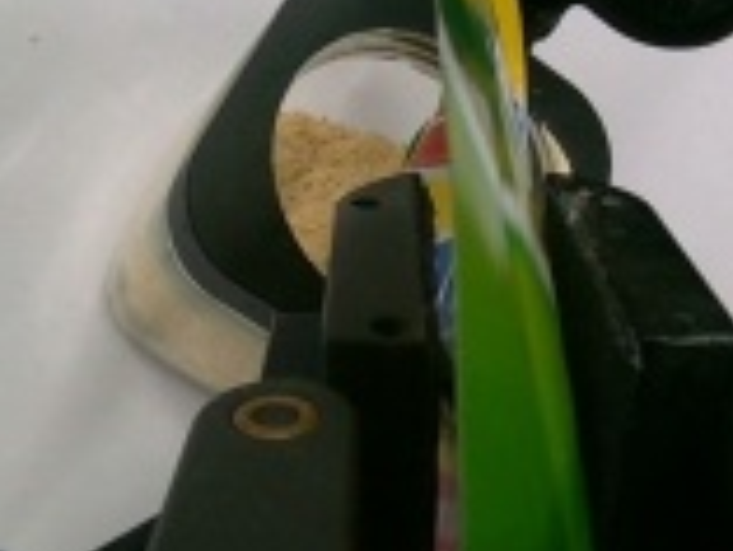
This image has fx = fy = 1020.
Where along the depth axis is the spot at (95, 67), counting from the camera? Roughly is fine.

25 cm.

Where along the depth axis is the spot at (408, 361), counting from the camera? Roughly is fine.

8 cm.

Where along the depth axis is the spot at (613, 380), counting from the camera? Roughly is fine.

8 cm.

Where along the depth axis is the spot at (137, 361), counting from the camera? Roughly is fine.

24 cm.

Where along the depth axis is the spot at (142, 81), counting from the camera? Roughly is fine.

26 cm.

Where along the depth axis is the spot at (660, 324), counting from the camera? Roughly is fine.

8 cm.

